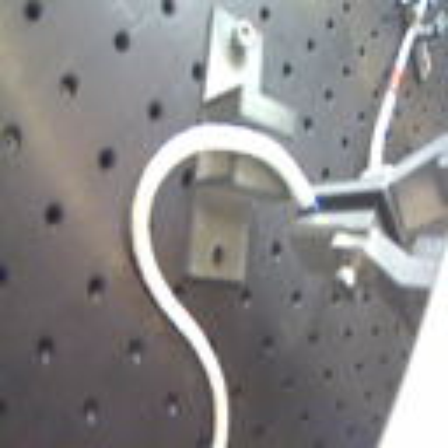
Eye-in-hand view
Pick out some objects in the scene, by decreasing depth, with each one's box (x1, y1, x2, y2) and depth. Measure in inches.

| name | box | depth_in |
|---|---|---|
| metal bracket | [402, 0, 448, 84] | 9.9 |
| metal screw | [234, 21, 256, 52] | 6.2 |
| metal bracket | [186, 7, 294, 284] | 5.4 |
| metal screw | [0, 126, 21, 154] | 4.6 |

